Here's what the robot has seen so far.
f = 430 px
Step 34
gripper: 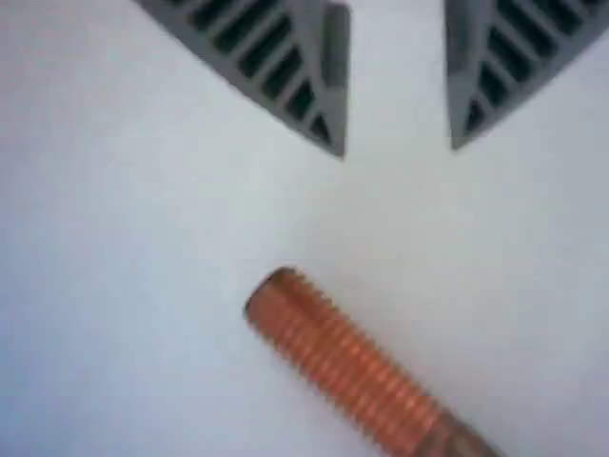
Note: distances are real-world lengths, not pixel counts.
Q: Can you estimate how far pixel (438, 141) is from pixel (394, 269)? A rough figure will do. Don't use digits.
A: four centimetres
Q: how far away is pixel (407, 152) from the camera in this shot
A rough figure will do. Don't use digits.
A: thirteen centimetres
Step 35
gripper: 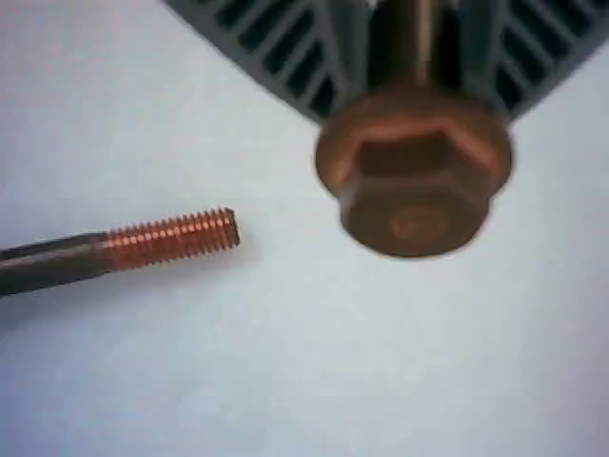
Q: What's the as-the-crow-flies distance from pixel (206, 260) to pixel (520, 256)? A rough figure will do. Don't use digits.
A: sixteen centimetres
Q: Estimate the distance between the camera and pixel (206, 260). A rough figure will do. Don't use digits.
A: twenty-three centimetres
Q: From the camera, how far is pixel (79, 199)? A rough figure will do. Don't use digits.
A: twenty-three centimetres
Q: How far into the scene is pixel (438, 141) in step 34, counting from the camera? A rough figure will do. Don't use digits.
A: thirteen centimetres
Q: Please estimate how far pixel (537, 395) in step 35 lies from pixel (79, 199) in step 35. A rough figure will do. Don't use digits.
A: twenty-six centimetres
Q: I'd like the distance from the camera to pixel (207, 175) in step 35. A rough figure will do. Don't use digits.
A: twenty-two centimetres
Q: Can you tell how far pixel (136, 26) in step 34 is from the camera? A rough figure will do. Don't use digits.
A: thirteen centimetres
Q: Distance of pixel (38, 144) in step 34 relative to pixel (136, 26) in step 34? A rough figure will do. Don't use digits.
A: five centimetres
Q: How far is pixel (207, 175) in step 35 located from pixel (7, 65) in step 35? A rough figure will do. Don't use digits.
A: twelve centimetres
